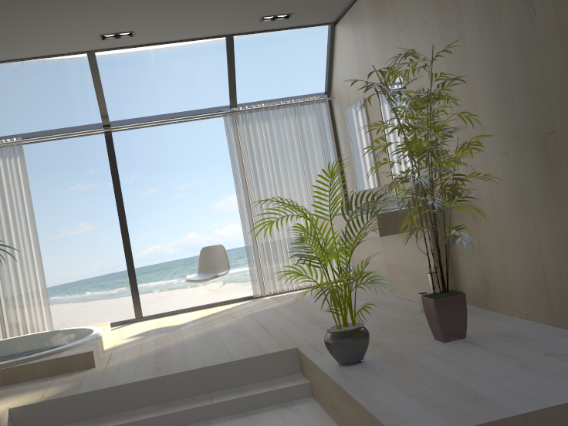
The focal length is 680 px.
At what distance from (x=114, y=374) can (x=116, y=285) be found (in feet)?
42.2

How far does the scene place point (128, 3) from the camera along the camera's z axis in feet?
17.9

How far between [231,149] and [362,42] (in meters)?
1.92

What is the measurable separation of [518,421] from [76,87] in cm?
1621

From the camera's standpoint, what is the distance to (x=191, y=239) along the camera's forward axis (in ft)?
57.8

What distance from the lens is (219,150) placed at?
17693mm

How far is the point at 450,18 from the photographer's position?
4531mm

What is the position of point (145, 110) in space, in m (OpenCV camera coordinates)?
(-3.54, -2.62, 17.50)

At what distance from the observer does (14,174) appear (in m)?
7.02

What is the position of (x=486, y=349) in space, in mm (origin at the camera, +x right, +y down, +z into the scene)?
(1086, 734, 3653)

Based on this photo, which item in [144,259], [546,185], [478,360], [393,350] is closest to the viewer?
[478,360]

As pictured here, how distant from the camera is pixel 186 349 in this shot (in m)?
5.19

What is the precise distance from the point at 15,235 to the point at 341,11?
13.2ft

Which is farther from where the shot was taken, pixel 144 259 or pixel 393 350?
pixel 144 259

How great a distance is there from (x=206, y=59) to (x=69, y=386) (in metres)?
14.0

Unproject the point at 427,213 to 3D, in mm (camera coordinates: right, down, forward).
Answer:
(1087, 3, 5164)

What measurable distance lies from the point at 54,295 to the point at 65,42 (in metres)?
11.6

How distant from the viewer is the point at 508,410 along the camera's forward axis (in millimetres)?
2682

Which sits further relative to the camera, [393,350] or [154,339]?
[154,339]

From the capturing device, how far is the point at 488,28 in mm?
4062

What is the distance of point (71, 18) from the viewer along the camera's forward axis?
18.4 feet

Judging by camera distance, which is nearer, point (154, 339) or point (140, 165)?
point (154, 339)

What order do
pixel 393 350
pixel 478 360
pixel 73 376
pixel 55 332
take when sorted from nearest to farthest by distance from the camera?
pixel 478 360 → pixel 393 350 → pixel 73 376 → pixel 55 332
